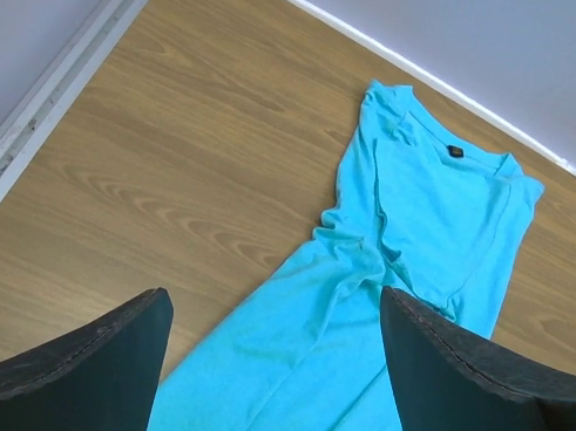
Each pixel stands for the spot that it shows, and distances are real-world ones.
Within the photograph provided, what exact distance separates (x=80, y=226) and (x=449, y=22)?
0.458m

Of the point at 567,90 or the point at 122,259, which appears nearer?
the point at 122,259

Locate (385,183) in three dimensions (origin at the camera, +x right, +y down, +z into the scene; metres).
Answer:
(0.105, -0.034, 0.499)

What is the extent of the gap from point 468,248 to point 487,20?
258 millimetres

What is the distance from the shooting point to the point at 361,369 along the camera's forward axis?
0.421m

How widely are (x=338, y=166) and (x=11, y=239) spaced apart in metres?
0.314

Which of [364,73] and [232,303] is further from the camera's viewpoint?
[364,73]

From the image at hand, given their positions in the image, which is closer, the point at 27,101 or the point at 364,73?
the point at 27,101

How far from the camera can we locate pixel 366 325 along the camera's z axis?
0.436 meters

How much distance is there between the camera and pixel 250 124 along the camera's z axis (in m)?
0.482

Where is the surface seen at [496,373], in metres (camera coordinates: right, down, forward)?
(0.036, 0.027, 0.076)

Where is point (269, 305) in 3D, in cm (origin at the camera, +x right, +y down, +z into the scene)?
(-1.7, 8.1, 40.9)

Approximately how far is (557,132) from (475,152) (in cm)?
13.6

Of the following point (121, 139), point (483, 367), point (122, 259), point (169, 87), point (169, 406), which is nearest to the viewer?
point (483, 367)

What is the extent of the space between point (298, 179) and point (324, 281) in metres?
0.111

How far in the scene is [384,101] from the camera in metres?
0.535

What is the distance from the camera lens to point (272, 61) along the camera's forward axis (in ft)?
1.718

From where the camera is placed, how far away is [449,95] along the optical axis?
0.606 m

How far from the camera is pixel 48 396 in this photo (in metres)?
0.074

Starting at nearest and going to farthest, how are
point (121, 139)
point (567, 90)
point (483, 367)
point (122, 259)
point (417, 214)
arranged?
point (483, 367), point (122, 259), point (121, 139), point (417, 214), point (567, 90)

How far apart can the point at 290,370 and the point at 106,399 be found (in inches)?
12.55

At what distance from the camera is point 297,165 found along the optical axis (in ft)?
1.585

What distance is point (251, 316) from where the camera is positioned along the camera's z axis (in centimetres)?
40.0
